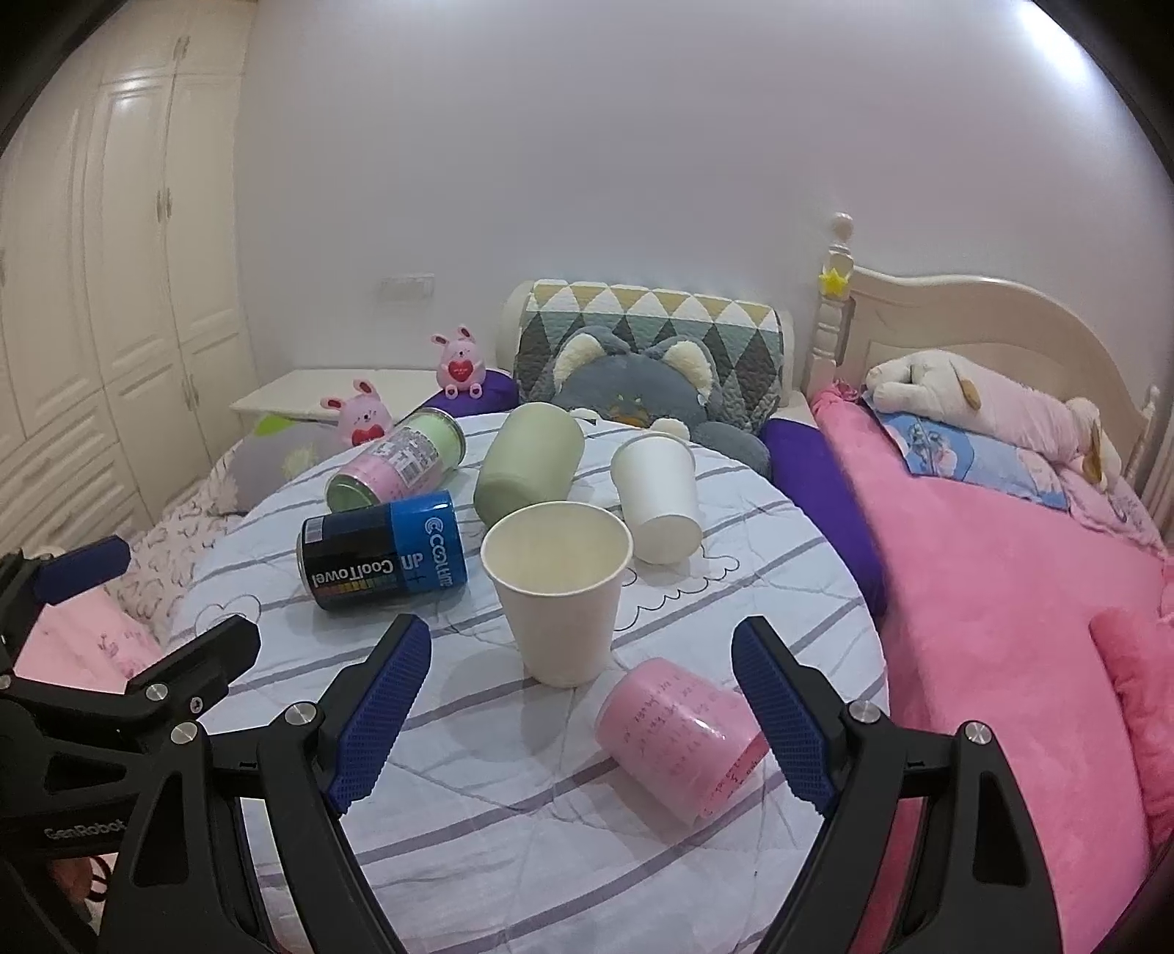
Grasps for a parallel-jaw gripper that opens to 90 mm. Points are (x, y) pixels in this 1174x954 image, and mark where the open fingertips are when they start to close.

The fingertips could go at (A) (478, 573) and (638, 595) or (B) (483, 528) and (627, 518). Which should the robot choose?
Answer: A

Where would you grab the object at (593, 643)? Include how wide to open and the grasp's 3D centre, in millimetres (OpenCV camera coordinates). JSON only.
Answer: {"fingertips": [[471, 584], [643, 583]], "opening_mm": 90, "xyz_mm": [-11, 42, 232]}

